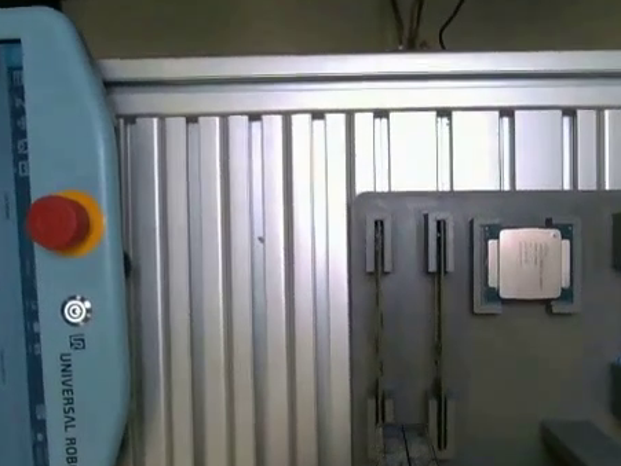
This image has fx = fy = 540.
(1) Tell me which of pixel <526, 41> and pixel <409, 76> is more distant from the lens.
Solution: Pixel <526, 41>
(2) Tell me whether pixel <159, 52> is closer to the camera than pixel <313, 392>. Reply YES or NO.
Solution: NO
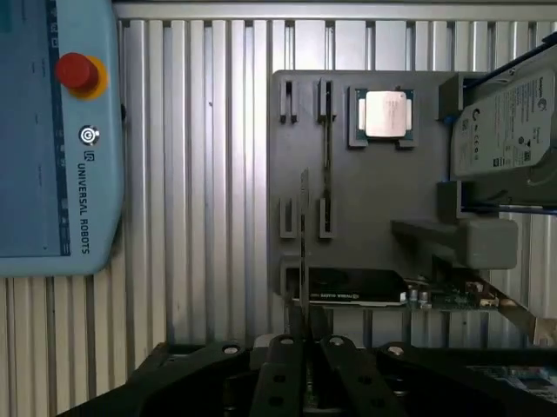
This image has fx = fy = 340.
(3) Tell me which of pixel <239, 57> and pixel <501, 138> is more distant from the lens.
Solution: Pixel <239, 57>
